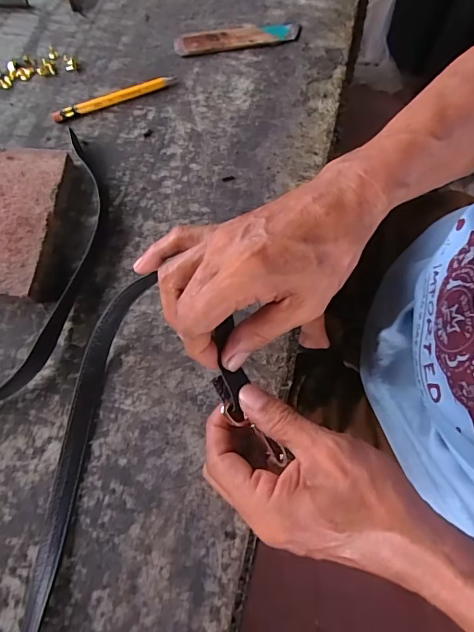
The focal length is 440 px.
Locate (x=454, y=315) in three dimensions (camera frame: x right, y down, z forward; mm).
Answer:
(162, -2, 335)

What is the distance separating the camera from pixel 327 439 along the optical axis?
23.7 cm

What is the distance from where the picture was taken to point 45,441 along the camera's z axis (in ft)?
1.080

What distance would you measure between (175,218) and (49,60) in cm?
23.8

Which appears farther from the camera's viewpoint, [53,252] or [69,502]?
[53,252]

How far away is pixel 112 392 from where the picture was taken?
0.338 m

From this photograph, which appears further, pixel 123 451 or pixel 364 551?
pixel 123 451

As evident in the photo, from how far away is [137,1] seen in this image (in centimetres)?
46.0

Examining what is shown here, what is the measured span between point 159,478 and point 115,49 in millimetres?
421

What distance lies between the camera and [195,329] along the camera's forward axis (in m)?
0.235

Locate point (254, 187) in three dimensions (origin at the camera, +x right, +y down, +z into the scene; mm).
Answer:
(16, -117, 387)

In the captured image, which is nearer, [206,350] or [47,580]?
[206,350]

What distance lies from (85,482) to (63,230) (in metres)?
0.204

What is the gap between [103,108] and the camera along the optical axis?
0.413 metres

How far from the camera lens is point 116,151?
40.0cm

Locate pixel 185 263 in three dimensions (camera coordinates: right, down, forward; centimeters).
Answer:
(-3.1, -3.3, 26.1)

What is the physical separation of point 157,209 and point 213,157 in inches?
2.90

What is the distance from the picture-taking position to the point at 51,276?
363mm

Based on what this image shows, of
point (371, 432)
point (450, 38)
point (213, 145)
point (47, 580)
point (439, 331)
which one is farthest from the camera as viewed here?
point (450, 38)

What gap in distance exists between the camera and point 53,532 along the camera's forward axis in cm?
31.1

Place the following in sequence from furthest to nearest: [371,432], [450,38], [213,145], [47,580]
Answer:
[450,38]
[371,432]
[213,145]
[47,580]

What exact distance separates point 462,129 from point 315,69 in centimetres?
22.3

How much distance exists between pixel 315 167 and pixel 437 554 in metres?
0.303
